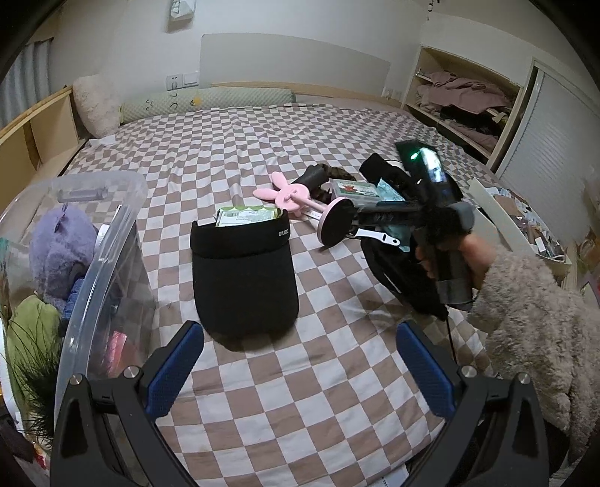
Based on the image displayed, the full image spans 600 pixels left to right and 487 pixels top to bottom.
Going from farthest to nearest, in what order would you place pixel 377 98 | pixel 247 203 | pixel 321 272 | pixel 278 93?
pixel 377 98
pixel 278 93
pixel 247 203
pixel 321 272

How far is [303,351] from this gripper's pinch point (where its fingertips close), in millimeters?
193

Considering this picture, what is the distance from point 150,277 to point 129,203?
0.190 metres

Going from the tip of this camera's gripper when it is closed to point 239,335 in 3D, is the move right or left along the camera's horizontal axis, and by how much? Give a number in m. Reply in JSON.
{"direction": "left", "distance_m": 0.076}

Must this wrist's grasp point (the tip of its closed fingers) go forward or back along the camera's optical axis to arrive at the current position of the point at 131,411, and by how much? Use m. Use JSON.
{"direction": "back", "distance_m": 0.085}

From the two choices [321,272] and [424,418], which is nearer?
[424,418]

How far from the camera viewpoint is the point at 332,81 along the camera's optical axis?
1091 millimetres

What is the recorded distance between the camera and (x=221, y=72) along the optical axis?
85.3cm

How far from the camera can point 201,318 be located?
0.273m

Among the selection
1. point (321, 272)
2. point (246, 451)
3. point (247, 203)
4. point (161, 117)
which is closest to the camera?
point (246, 451)

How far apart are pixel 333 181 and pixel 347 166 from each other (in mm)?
228

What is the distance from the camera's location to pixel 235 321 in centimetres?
27.8

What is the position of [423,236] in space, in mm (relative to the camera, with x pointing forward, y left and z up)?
(252, -154, 25)

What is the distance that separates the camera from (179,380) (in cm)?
8.1

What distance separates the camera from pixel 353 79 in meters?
1.111

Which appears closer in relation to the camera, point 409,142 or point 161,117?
point 409,142

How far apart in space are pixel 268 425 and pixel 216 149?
0.702m

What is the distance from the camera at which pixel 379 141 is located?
2.789 feet

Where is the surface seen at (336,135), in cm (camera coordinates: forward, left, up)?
(80.6, -15.0, 47.5)

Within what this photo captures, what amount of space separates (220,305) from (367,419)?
246mm

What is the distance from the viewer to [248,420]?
8.77 inches

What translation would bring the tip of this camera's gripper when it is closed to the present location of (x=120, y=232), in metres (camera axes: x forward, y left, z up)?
(0.036, 0.165, 0.057)

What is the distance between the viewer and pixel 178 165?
1.810ft

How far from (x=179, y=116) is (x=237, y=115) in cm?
27.3

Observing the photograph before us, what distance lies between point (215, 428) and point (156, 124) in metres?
1.048

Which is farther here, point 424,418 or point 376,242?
point 376,242

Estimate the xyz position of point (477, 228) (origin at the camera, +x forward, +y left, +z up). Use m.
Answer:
(0.458, -0.465, 0.073)
